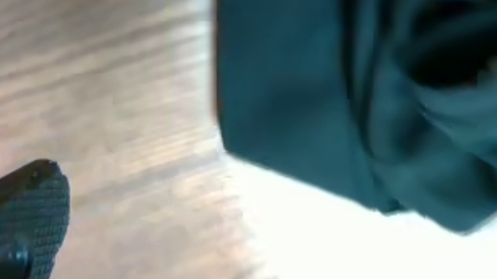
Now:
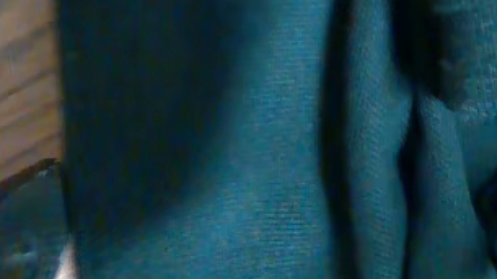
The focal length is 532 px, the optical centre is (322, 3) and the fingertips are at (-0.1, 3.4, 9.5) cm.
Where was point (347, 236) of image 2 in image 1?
[349, 32]
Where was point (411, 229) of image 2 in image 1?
[375, 34]
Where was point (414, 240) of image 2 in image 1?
[376, 39]
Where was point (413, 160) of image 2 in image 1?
[388, 3]
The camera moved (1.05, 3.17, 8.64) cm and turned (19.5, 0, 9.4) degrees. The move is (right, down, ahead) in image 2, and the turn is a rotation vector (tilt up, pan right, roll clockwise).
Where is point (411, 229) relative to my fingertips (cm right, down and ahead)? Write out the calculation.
Same point in image 1: (375, 34)
Lens distortion: small, but the point shifts too little to triangulate reliably
Estimated depth ≈ 9.5 cm
Right of the camera = (x − centre x) × depth / focal length = (411 − 322) × 9.5 / 532 = 1.6 cm
Down from the camera = (y − centre y) × depth / focal length = (229 − 3) × 9.5 / 532 = 4.0 cm
Offset = (right, down, depth) − fingertips = (1.6, 4.0, 9.5) − (-0.1, 3.4, 9.5) = (1.7, 0.6, 0.0) cm
If I closed now, would that point be between the fingertips? yes
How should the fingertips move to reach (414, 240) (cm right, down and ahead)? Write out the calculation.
Same point in image 1: (376, 39)
Lens distortion: small
Corrected for the turn = (376, 39) rotated by (-19.5, 0, -9.4) degrees = (402, 221)
Disparity in y = 221 − 240 = -19 px
Pixels from centre = 221 − 3 = 218 px
Depth = (focal length × move down − pixels from centre × move ahead) / disparity = (532 × 3.17 − 218 × 8.64) / (-19) = (1686.44 − 1883.52) / (-19) = -197.08 / (-19) = 10.4 cm
Right of the camera = (x − centre x) × depth / focal length = (414 − 322) × 10.4 / 532 = 1.8 cm
Down from the camera = (y − centre y) × depth / focal length = (240 − 3) × 10.4 / 532 = 4.6 cm
Offset = (right, down, depth) − fingertips = (1.8, 4.6, 10.4) − (-0.1, 3.4, 9.5) = (1.9, 1.2, 0.9) cm
If I closed now, would that point be between the fingertips? maybe
